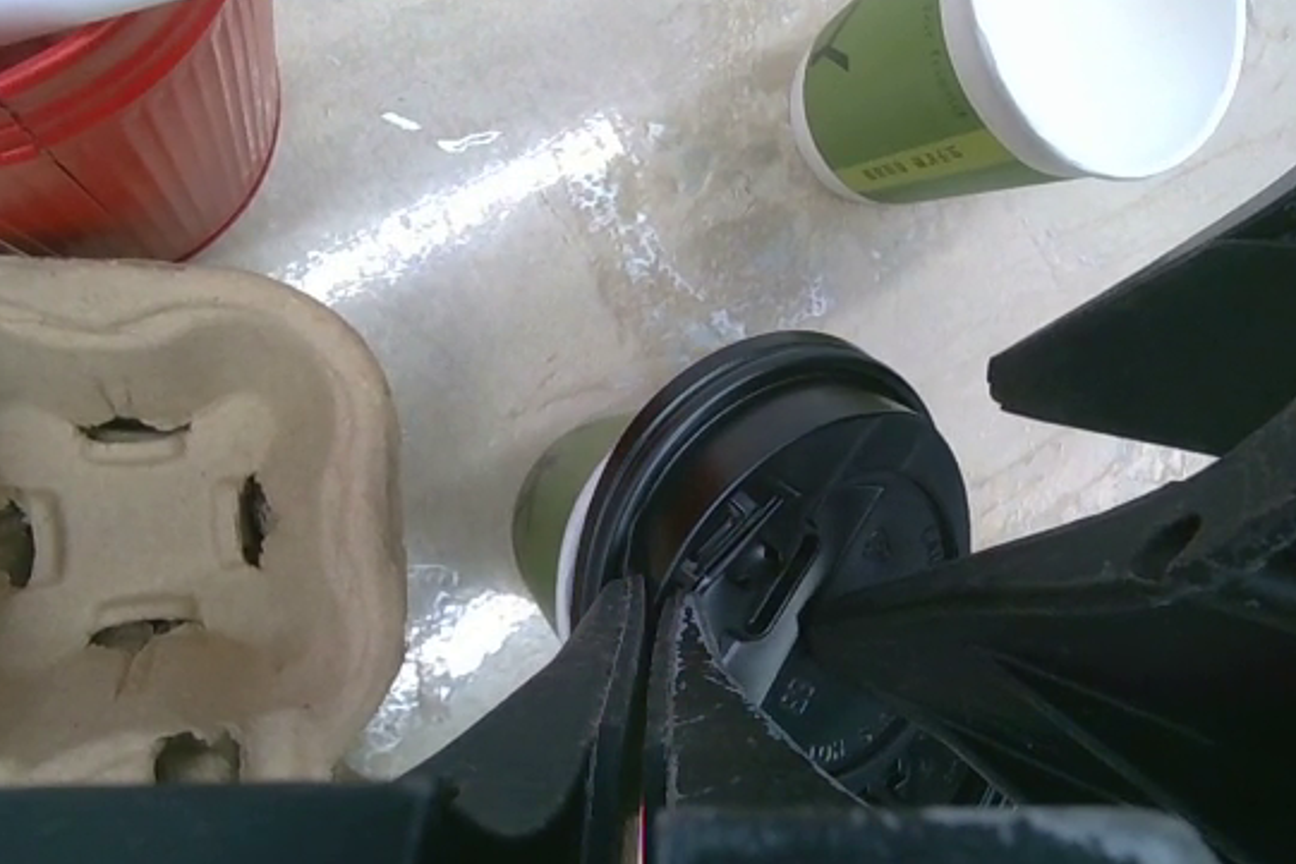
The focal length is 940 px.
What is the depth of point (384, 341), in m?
0.264
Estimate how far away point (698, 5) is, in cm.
29.7
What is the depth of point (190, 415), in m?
0.208
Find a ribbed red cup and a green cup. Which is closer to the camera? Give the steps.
Ribbed red cup: pixel (123, 144), depth ≈ 13.7 cm
Green cup: pixel (1055, 37), depth ≈ 21.5 cm
Depths: 13.7 < 21.5
Closer to the camera: ribbed red cup
